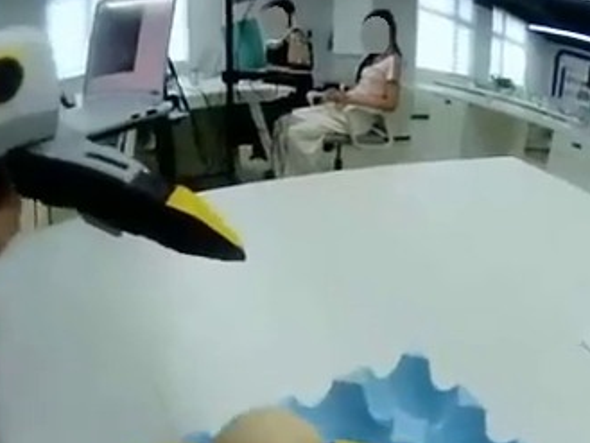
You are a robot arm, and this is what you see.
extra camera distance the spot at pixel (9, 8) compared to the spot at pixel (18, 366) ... 248.0 centimetres
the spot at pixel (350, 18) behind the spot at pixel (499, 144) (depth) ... 79.3 centimetres
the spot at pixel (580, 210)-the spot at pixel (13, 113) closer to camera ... The spot at pixel (13, 113)
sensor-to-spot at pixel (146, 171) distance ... 18.2 centimetres
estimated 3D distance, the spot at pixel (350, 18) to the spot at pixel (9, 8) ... 377.4 centimetres
